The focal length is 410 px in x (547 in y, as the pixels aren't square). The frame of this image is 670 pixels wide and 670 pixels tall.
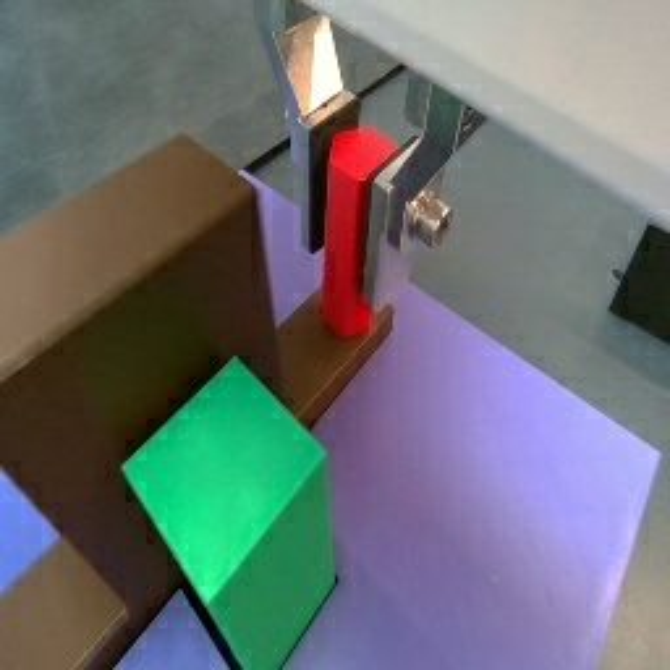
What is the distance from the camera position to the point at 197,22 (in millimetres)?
333

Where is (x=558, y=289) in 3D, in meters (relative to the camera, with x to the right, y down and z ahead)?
(0.150, -0.024, 0.263)

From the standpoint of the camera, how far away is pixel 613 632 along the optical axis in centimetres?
15.9

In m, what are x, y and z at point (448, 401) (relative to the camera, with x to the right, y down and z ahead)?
(0.046, 0.018, 0.155)

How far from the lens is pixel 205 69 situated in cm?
33.4

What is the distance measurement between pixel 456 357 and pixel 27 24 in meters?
0.318

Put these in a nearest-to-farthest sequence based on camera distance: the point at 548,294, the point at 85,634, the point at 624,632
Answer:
the point at 85,634
the point at 624,632
the point at 548,294

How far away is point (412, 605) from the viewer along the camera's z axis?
118mm

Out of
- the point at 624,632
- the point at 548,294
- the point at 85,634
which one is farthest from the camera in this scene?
the point at 548,294

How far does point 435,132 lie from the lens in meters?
0.096

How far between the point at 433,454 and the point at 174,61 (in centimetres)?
30.7

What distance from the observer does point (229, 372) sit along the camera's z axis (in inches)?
3.68

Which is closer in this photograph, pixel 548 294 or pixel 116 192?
pixel 116 192

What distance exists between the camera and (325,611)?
11.8 centimetres

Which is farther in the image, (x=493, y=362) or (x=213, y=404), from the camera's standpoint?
(x=493, y=362)

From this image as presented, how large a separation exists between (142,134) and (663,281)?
0.346 m

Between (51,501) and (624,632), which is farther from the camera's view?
(624,632)

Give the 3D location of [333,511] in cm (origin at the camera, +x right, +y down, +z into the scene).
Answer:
(0.2, 4.3, 13.4)

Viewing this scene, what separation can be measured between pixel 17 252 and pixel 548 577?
0.148 m

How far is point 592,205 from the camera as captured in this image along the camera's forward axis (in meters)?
0.311

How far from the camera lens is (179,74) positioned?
323mm

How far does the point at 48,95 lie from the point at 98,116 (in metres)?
0.030

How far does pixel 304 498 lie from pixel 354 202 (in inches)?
2.89
